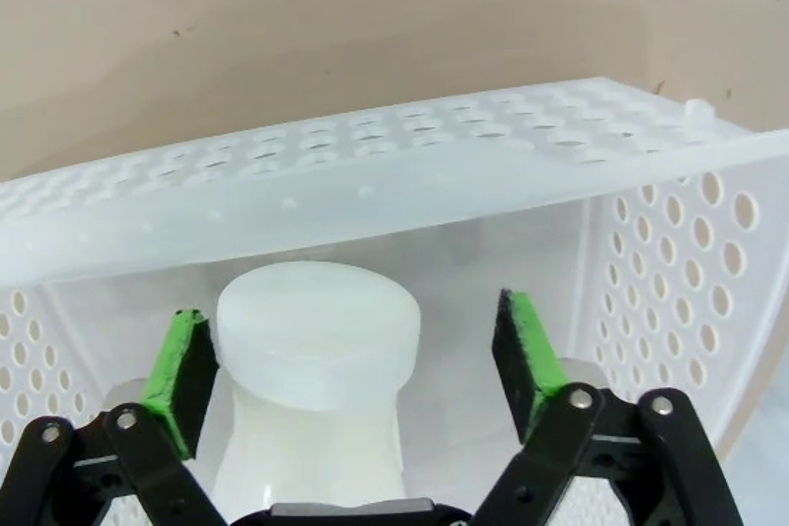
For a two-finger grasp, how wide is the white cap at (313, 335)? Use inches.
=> Roughly 1.9in.
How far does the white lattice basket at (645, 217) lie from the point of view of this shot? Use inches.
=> Depth: 5.2in.
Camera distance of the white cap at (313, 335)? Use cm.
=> 11.5cm or so.
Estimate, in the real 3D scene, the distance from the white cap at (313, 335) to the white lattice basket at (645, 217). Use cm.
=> They're about 9.8cm apart.
